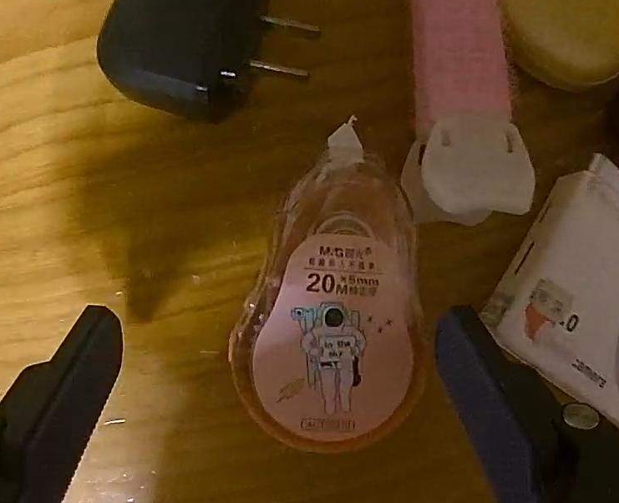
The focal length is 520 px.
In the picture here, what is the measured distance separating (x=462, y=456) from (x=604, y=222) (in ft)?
0.249

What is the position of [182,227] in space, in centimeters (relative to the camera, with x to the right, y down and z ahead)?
(-3.3, -0.6, 13.1)

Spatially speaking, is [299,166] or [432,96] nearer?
[432,96]

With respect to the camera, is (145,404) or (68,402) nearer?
(68,402)

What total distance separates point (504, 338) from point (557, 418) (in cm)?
4.2

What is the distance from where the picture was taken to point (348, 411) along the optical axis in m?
0.117

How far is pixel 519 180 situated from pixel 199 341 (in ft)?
0.291

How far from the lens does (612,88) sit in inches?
5.52

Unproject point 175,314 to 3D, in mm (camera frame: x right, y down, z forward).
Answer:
(-35, 17, 131)

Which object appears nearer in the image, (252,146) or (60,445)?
(60,445)

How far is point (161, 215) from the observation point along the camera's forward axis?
0.429 feet

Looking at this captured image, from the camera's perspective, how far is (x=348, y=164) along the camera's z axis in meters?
0.120

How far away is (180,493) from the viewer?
0.431ft

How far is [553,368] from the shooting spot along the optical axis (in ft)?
0.387

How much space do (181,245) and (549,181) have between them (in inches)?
4.17

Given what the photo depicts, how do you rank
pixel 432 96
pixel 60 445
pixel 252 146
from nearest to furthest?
pixel 60 445 < pixel 432 96 < pixel 252 146

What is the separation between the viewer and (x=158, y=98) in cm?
11.3

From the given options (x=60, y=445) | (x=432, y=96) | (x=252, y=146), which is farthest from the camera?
(x=252, y=146)

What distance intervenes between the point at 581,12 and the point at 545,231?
66 mm

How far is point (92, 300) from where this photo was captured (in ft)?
0.425

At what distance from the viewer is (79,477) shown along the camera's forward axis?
0.424ft

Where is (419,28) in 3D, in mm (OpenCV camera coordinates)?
(28, -53, 115)

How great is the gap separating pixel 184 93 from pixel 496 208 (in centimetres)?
7.5
